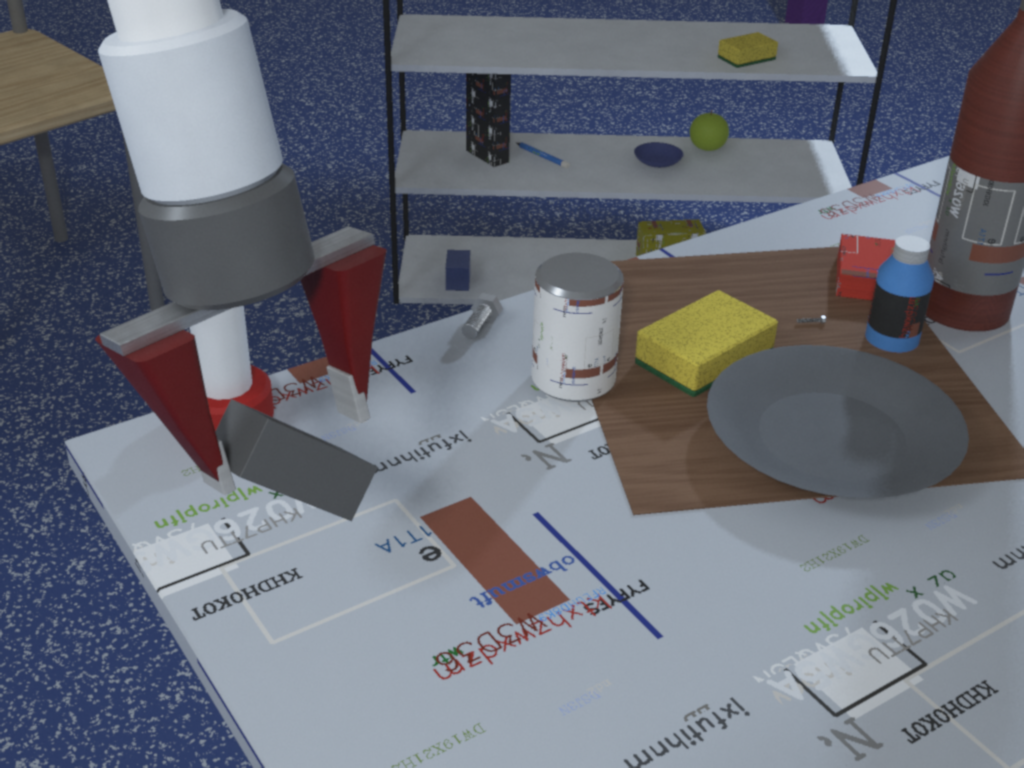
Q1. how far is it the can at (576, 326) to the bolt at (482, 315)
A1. 15.3 centimetres.

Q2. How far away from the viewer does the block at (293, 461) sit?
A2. 62.9 centimetres.

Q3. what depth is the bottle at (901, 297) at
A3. 118.9 centimetres.

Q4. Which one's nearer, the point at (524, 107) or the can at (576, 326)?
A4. The can at (576, 326).

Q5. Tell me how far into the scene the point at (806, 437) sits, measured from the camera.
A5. 110.5 centimetres.

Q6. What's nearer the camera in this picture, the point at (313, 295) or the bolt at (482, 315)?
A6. The point at (313, 295).

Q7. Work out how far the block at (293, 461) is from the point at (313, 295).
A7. 8.1 centimetres.

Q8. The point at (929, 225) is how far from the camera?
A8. 143.0 centimetres.

